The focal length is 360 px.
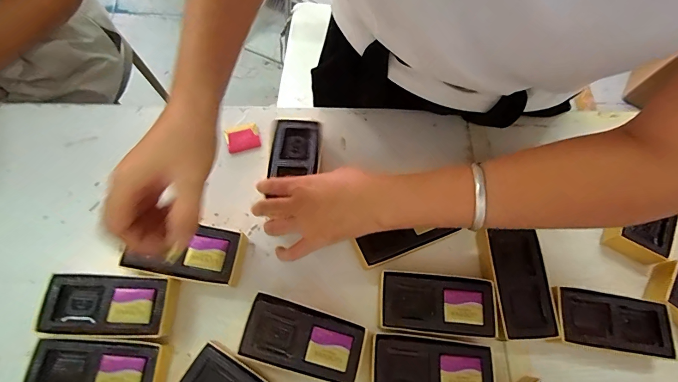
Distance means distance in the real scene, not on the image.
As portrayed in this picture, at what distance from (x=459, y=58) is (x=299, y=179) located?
0.574 feet

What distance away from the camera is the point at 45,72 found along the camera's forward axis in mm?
618

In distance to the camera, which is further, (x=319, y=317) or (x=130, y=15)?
(x=130, y=15)

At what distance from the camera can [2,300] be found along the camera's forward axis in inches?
14.66

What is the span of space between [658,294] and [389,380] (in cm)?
32.5

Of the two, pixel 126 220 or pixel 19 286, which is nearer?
pixel 126 220

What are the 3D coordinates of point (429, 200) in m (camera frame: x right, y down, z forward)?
(0.074, 0.008, 0.297)

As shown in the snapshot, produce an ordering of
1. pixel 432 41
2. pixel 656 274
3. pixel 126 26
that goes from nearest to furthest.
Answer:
pixel 432 41, pixel 656 274, pixel 126 26

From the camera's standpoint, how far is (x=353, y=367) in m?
0.336

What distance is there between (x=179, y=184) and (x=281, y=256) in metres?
0.137

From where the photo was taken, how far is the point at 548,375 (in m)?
0.370

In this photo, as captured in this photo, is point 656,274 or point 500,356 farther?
point 656,274

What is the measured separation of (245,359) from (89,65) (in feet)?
2.048

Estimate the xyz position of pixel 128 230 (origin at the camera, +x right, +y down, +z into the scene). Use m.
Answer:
(-0.144, 0.027, 0.247)

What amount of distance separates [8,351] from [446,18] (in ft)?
1.650

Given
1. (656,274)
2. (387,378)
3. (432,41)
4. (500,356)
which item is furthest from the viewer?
(656,274)

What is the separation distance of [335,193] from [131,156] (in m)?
0.162

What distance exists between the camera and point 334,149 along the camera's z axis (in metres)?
0.451

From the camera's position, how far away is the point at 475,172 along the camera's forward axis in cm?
28.2

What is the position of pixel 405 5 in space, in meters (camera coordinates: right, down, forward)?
(0.050, -0.139, 0.270)

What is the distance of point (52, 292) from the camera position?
34.7 cm

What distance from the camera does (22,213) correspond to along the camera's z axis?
0.398 m

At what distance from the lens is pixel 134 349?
332 mm
